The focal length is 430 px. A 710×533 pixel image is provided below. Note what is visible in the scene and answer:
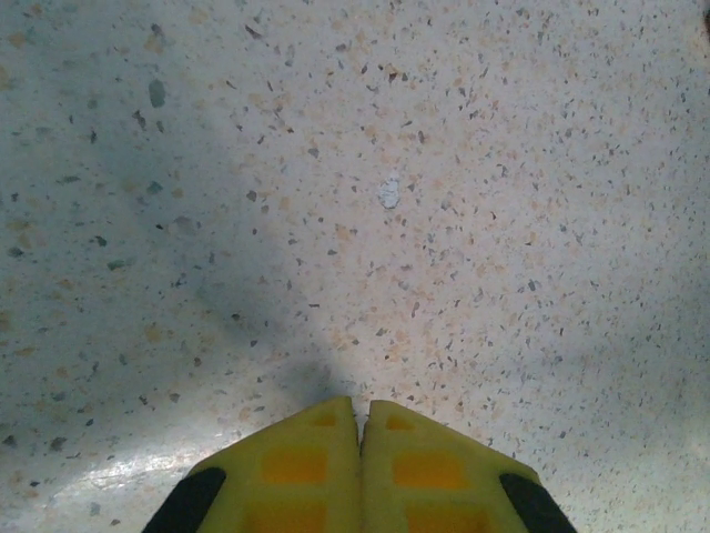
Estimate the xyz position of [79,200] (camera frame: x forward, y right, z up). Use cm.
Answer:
(8.8, -5.6, 1.3)

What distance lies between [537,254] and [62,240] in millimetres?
147

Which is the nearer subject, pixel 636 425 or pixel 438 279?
pixel 438 279

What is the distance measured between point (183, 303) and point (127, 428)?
3.1cm

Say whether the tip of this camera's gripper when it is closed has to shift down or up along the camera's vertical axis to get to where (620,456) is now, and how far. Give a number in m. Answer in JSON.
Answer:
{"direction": "down", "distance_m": 0.061}

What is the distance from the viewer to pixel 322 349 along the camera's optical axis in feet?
0.396

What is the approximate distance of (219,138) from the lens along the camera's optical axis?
0.326ft

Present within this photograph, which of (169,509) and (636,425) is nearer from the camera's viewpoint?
(169,509)

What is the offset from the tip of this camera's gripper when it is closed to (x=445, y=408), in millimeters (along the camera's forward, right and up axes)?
(55, 30, -14)

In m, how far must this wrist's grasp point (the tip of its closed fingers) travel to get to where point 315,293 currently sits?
0.038

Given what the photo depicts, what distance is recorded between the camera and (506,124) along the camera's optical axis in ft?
0.470

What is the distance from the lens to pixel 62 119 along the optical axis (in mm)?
84

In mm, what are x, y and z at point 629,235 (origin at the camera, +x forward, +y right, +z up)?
(190, 122, 13)

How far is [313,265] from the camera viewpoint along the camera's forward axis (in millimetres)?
116

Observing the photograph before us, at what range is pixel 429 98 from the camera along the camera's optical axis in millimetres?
127

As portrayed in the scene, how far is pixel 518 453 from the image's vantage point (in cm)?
17.2

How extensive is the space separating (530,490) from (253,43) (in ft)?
0.342

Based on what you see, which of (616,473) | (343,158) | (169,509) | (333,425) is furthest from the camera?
(616,473)

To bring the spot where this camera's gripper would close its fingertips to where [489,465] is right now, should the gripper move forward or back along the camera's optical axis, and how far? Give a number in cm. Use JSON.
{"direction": "back", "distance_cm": 2.8}

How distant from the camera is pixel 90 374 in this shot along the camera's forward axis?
0.093 metres

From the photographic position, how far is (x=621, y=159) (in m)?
0.179

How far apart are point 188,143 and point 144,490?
0.082 meters

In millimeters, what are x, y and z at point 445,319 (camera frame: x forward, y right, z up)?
(142, 30, -17)

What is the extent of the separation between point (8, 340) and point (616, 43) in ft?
0.703

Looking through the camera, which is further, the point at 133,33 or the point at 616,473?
the point at 616,473

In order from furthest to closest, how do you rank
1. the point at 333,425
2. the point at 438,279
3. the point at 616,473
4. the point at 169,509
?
the point at 616,473
the point at 438,279
the point at 333,425
the point at 169,509

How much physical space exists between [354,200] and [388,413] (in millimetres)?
59
